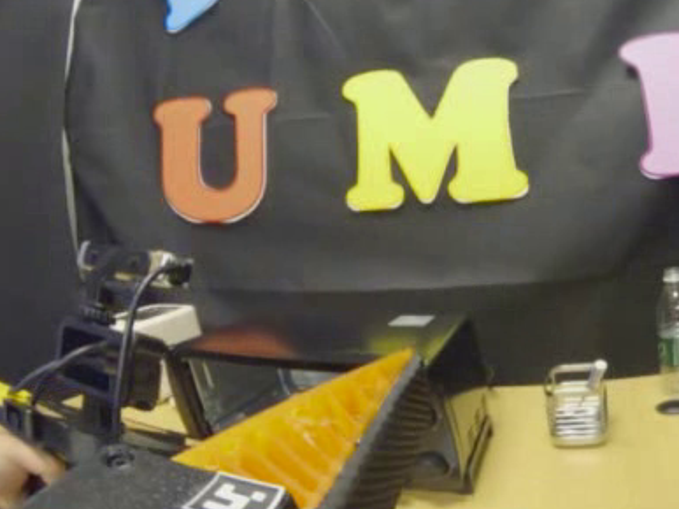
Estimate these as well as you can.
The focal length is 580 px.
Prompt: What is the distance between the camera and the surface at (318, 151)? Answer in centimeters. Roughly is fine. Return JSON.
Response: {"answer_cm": 113}

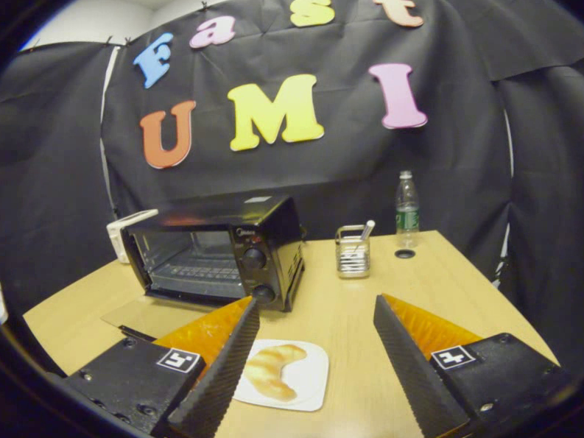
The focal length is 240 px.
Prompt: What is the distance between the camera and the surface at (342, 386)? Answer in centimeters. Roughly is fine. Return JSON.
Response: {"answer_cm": 21}

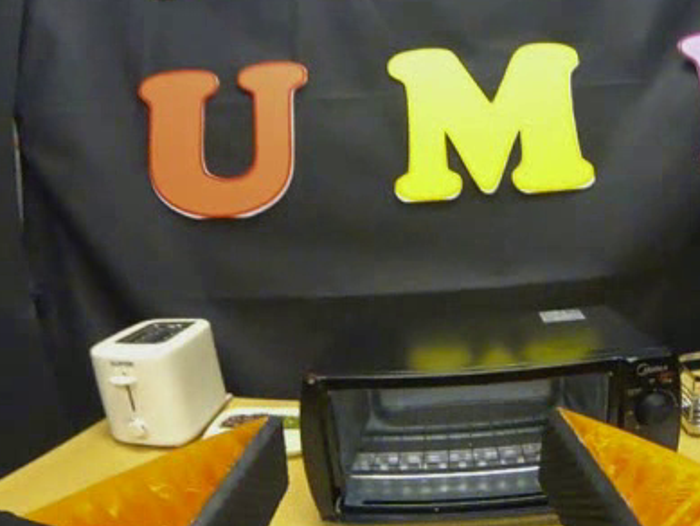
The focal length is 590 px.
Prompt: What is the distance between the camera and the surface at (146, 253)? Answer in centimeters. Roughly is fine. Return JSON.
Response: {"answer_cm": 102}

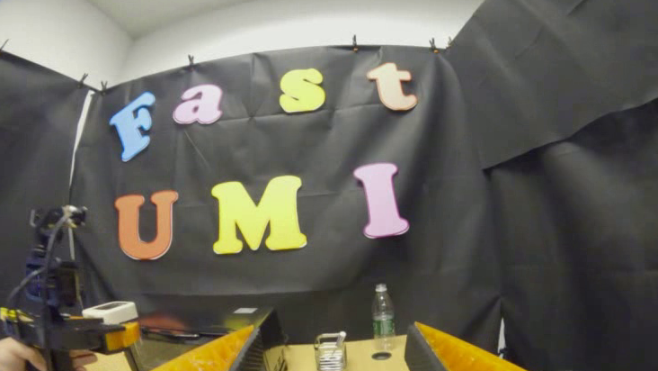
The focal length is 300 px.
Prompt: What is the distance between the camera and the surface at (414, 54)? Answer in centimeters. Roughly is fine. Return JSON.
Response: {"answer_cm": 123}

